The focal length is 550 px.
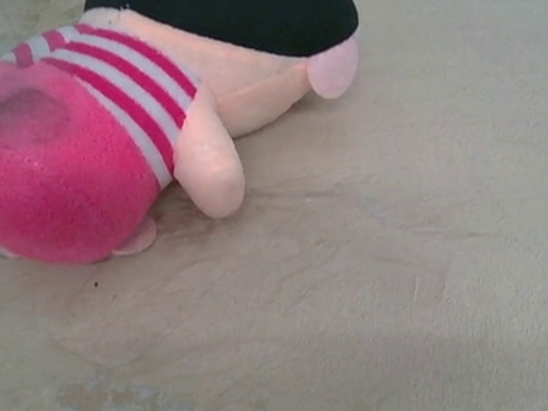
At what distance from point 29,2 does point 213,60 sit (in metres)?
0.248

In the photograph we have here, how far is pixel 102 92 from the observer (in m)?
0.187

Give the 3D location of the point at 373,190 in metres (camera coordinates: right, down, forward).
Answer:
(0.041, -0.006, 0.228)

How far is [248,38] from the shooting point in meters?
0.214

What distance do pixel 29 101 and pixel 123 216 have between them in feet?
0.158

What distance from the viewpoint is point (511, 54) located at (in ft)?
0.928

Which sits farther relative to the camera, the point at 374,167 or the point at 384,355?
the point at 374,167

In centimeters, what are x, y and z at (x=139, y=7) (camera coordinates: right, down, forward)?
(-5.0, -7.4, 21.3)

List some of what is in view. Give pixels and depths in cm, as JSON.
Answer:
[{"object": "plush doll", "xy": [138, 91], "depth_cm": 19.4}]

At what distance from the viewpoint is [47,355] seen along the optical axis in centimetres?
19.2

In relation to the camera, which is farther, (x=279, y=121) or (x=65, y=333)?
(x=279, y=121)

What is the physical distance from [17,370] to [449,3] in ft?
0.957

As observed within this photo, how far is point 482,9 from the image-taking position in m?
0.317

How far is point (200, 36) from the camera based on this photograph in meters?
0.210

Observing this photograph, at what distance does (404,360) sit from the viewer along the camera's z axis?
0.572ft

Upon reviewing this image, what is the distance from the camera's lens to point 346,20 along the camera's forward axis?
0.233 m

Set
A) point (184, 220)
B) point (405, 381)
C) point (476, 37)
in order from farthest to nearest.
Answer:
point (476, 37) > point (184, 220) > point (405, 381)

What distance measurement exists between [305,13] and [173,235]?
10.3 cm
